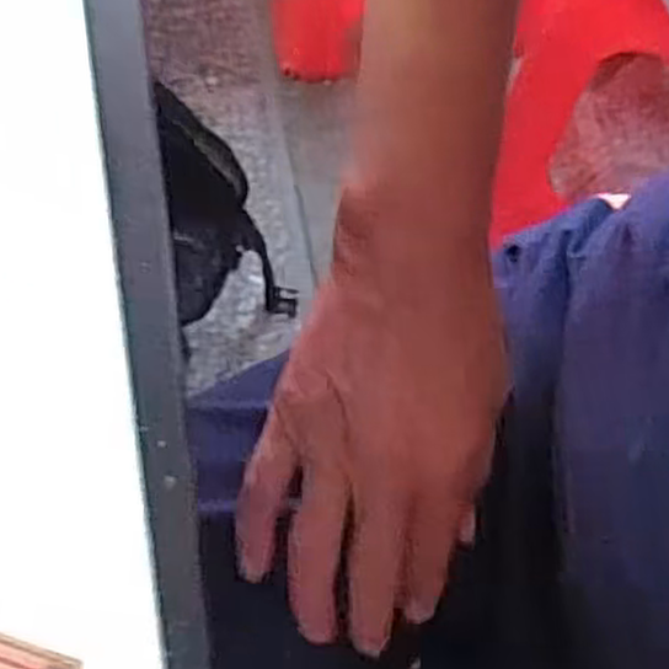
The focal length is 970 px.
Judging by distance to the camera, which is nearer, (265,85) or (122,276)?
(122,276)

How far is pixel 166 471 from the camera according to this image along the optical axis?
243 mm

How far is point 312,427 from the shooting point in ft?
1.19

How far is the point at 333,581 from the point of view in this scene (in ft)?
1.26

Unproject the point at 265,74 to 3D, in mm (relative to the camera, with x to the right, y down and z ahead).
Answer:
(-93, -347, 1272)

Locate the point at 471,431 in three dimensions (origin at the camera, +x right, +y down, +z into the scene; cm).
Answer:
(5.1, 3.5, 36.5)

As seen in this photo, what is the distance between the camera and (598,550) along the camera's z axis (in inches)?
13.55

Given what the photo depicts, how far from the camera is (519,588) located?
42.0cm

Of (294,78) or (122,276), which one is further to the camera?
(294,78)

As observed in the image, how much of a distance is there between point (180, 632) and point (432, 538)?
172mm

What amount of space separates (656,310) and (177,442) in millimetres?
178

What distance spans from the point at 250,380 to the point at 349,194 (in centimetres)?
11.9

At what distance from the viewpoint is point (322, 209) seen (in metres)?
1.16

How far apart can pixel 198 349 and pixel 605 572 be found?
79.1 cm

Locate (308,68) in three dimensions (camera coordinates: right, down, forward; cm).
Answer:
(-3.3, -33.0, 118.0)

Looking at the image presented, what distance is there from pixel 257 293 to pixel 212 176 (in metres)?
0.27

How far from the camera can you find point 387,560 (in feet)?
1.26

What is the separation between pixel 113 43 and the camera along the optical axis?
1.009 ft

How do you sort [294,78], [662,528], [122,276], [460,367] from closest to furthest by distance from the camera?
[122,276] → [662,528] → [460,367] → [294,78]

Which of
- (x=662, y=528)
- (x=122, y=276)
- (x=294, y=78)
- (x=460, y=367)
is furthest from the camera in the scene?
(x=294, y=78)

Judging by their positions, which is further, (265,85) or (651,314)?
(265,85)

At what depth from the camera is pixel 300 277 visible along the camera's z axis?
1.11 metres

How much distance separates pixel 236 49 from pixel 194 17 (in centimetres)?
8.2
